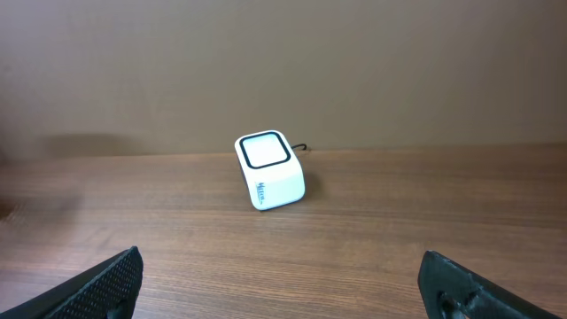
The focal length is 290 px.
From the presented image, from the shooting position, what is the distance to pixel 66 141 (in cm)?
78.2

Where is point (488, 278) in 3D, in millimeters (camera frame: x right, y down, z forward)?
(213, 123, 291)

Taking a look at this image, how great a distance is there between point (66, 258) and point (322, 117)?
49.4 centimetres

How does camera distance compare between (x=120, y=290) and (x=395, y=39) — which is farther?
(x=395, y=39)

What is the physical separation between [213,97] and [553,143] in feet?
2.185

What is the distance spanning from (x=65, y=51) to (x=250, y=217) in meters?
0.603

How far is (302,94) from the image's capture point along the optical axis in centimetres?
58.6

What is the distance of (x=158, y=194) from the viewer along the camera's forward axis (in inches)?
21.39

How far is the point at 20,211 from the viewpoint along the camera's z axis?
55.2 centimetres

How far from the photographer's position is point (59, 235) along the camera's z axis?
1.508 feet

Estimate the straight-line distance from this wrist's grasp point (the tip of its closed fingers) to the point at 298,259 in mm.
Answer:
270

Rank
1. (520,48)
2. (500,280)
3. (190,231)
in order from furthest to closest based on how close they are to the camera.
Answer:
1. (520,48)
2. (190,231)
3. (500,280)

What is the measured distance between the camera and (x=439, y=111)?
1.791 feet

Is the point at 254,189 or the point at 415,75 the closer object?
the point at 254,189

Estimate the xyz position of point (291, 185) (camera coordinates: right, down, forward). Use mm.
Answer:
(16, 42, 446)

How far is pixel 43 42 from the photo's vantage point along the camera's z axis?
2.158 ft

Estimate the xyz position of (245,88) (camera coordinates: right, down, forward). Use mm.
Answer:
(-73, -148, 606)

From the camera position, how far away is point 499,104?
0.519m

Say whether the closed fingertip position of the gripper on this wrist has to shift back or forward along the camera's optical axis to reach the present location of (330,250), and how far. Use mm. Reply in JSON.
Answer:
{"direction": "forward", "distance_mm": 260}

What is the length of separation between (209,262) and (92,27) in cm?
58.0

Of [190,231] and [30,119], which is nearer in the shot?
[190,231]

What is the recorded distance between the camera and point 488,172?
0.466 m

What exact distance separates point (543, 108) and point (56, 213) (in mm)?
902

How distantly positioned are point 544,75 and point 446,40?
0.176 metres

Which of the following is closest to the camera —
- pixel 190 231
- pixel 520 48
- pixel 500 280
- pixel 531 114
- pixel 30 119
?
pixel 500 280

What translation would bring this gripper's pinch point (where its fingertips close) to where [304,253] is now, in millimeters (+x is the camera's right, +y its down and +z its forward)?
(29, 83, 261)

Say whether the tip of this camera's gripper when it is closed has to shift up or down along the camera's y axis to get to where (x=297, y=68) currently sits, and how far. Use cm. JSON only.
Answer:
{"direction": "up", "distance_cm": 21.2}
